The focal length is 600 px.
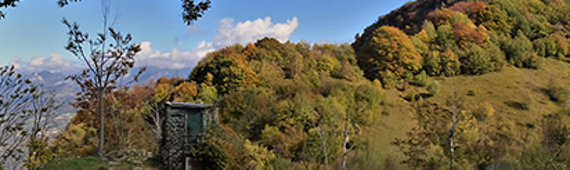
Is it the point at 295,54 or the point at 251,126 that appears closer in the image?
the point at 251,126

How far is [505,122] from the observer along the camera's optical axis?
55.3 metres

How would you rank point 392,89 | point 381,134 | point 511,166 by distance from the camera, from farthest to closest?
point 392,89 > point 381,134 > point 511,166

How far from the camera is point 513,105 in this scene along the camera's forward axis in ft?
200

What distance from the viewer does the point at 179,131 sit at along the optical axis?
28.6 meters

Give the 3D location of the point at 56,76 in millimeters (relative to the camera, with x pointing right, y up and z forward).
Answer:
(-28969, 1019, 79490)

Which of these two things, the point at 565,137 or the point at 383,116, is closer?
the point at 565,137

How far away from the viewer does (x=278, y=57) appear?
190ft

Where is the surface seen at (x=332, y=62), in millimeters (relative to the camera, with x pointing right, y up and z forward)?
(4905, 2217, 59707)

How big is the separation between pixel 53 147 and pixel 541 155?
31022 millimetres

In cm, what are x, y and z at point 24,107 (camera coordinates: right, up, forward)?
(-1325, -115, 3202)

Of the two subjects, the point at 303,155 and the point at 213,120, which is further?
the point at 303,155

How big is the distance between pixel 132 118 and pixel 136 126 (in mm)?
1240

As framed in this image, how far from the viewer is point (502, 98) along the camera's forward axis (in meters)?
62.1

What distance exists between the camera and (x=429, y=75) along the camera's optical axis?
66.5m

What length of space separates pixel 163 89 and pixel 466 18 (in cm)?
4441

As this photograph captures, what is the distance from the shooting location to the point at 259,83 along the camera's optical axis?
51282 mm

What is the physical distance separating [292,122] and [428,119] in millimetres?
10212

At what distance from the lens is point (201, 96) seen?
47.4m

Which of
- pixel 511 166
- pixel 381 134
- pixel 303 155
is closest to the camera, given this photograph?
pixel 511 166

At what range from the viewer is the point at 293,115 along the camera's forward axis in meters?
45.4

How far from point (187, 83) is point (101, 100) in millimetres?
19148

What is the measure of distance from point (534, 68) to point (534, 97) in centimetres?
1165
